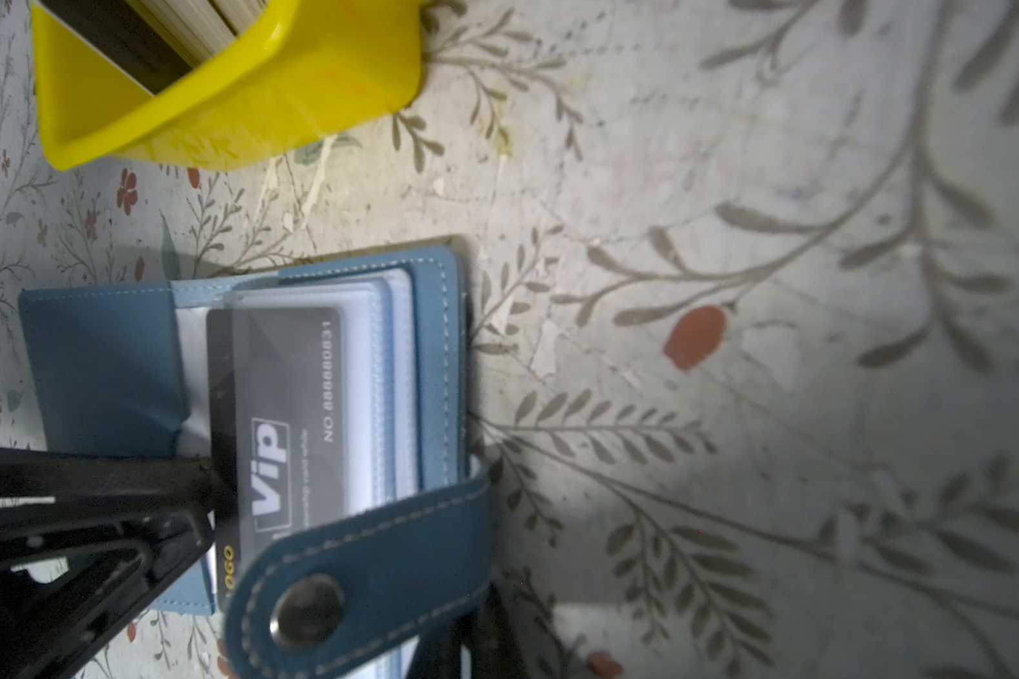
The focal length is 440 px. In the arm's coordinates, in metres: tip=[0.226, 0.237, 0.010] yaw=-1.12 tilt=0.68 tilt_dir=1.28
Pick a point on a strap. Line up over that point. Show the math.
Strap: at (402, 599)
Spot straight below the gripper: (481, 601)
Offset right in the image ≈ 0.005 m, ignoring height (the point only appears left of the landing spot because of the viewpoint)
Offset up in the image ≈ 0.018 m
Image right, in the arm's axes = (cos(yaw), sin(yaw)) = (cos(-1.12), sin(-1.12)) = (0.436, -0.900)
Image up, in the arm's axes = (-sin(yaw), cos(yaw)) = (0.900, 0.436)
Move = offset right · image right + offset up · image up = 0.005 · (0.436, -0.900) + 0.018 · (0.900, 0.436) = (0.018, 0.003) m
Goal = tip + move = (0.226, 0.237) + (0.018, 0.003) = (0.244, 0.240) m
Length of the move = √(0.018² + 0.003²) = 0.018 m
Lined up before the move (within 0.02 m)? 0.018 < 0.02, so yes
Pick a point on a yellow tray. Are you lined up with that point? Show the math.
Yellow tray: at (324, 67)
Spot straight below the gripper: (481, 601)
Offset right in the image ≈ -0.014 m
Offset up in the image ≈ 0.098 m
Image right, in the arm's axes = (cos(yaw), sin(yaw)) = (cos(-1.12), sin(-1.12)) = (0.436, -0.900)
Image up, in the arm's axes = (-sin(yaw), cos(yaw)) = (0.900, 0.436)
Move = offset right · image right + offset up · image up = -0.014 · (0.436, -0.900) + 0.098 · (0.900, 0.436) = (0.082, 0.055) m
Goal = tip + move = (0.226, 0.237) + (0.082, 0.055) = (0.308, 0.292) m
Length of the move = √(0.082² + 0.055²) = 0.099 m
Lined up (within 0.02 m)? 0.099 ≥ 0.02, so no
